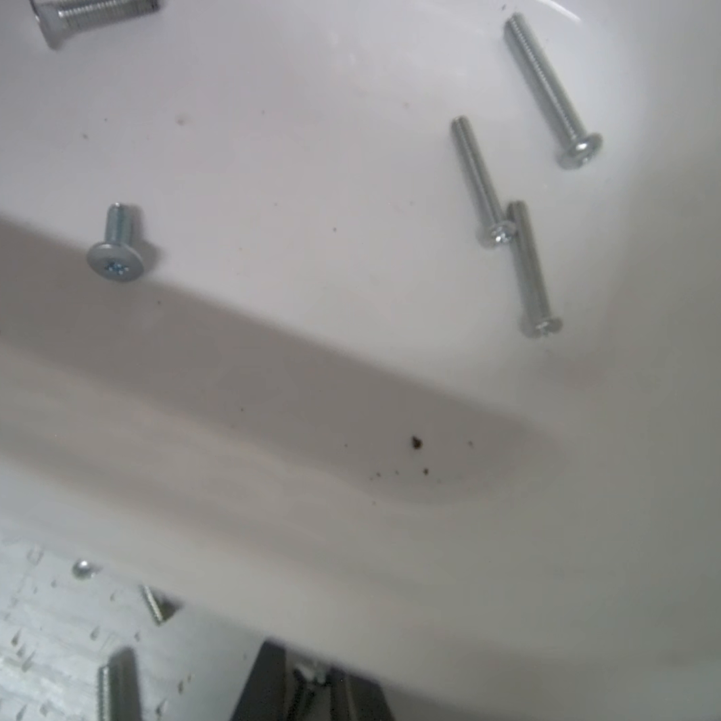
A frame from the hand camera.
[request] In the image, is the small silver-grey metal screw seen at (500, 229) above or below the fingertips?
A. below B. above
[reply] B
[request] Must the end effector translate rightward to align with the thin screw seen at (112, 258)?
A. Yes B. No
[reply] B
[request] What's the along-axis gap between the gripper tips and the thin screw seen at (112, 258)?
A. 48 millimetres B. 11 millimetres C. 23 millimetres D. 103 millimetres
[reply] A
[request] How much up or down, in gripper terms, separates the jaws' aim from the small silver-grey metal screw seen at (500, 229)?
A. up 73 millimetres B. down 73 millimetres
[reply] A
